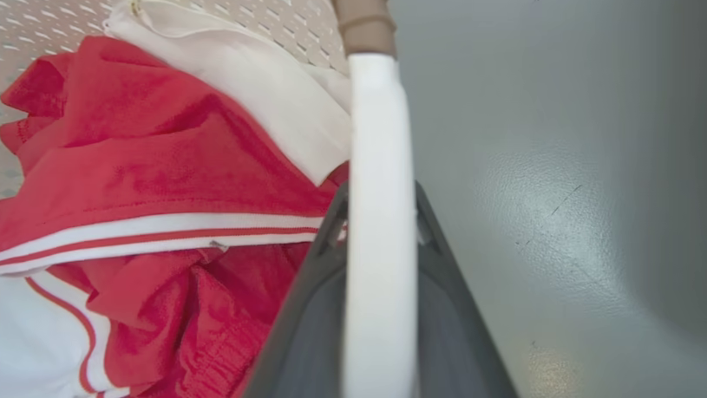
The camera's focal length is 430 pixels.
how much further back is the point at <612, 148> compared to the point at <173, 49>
1.7 inches.
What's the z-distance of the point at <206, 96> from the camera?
7.2 inches.
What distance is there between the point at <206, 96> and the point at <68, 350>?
4.9 inches.
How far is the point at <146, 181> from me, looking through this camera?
6.9 inches.
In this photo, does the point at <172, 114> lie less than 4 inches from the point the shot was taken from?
No.
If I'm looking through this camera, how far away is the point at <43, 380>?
7.6 inches.
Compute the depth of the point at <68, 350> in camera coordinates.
7.4 inches.
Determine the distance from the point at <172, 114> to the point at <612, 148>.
8.9 inches.
